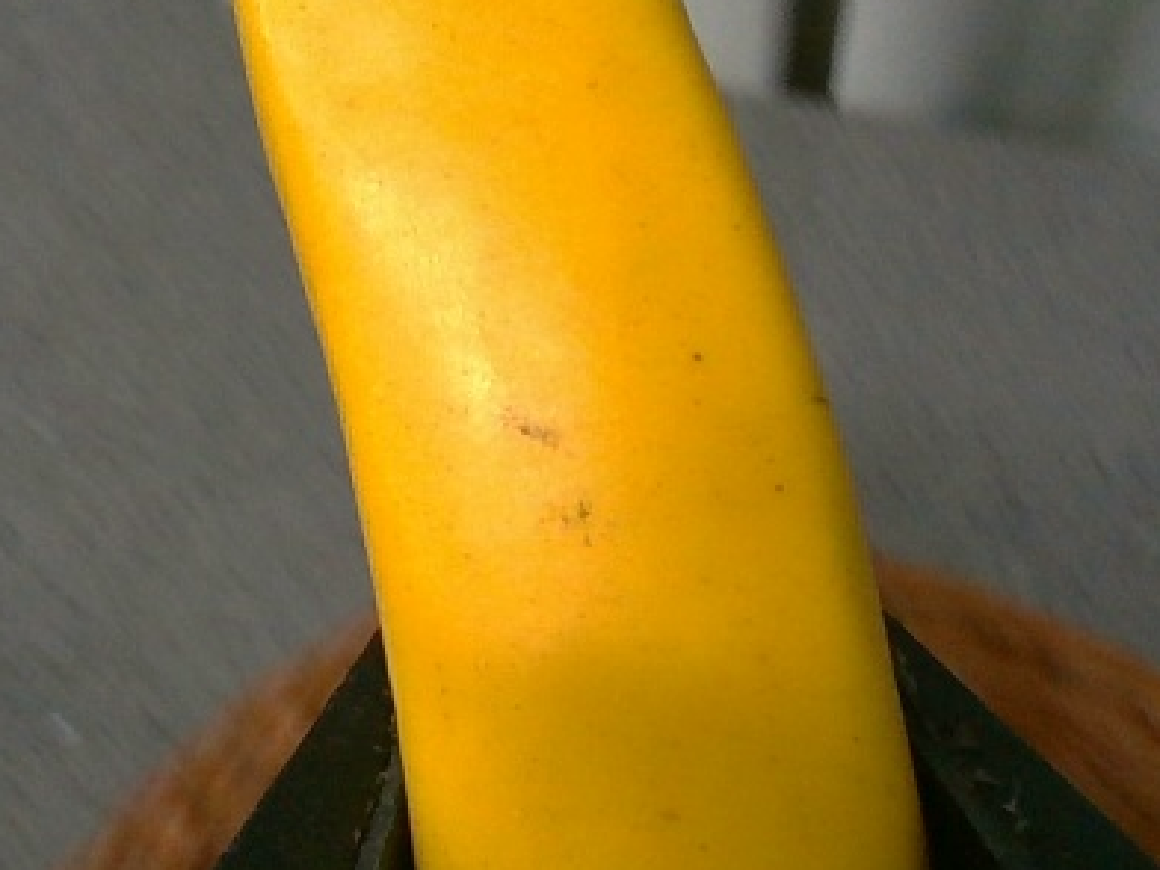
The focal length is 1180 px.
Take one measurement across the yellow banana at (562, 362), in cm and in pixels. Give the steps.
Real size ≈ 3.2 cm
Endpoints: (337, 405), (799, 318)
Apparent size = √((799 − 337)² + (405 − 318)²) = 470 px
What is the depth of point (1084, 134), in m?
0.378
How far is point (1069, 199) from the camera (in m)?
0.376
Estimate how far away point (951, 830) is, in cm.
7.5
